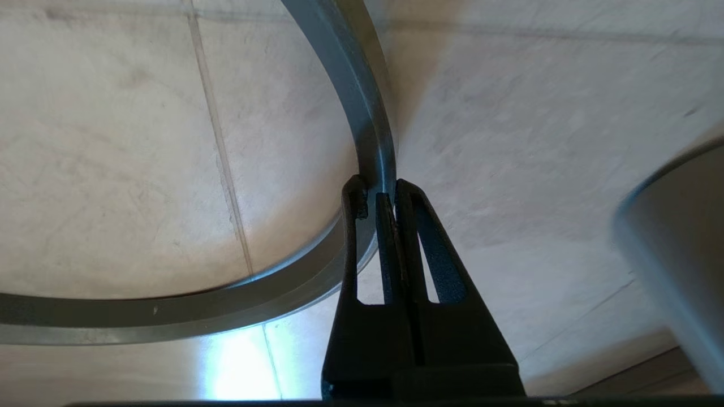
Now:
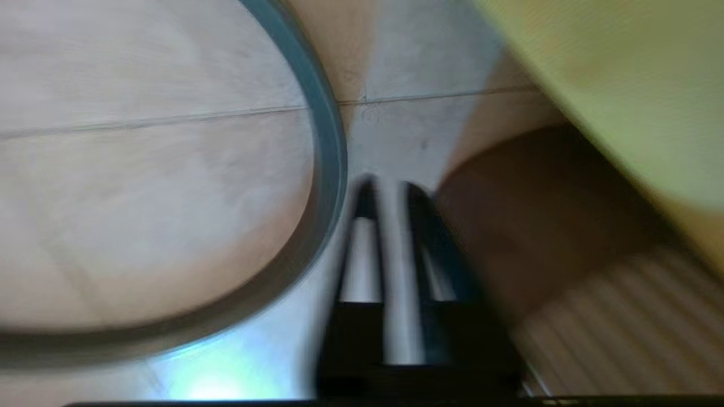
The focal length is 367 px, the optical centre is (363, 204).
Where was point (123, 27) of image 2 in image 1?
out of view
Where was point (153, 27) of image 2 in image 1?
out of view
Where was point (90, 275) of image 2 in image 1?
[260, 193]
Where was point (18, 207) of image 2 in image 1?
[222, 95]
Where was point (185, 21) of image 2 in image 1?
out of view
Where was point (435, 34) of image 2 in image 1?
out of view
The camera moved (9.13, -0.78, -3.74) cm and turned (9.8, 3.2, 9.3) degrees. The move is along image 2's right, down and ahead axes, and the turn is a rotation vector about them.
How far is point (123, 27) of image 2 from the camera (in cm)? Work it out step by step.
In image 1: out of view, so can't triangulate
Depth by eye: about 12.4 cm
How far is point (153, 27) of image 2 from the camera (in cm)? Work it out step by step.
In image 1: out of view, so can't triangulate
Depth by eye: about 12.7 cm
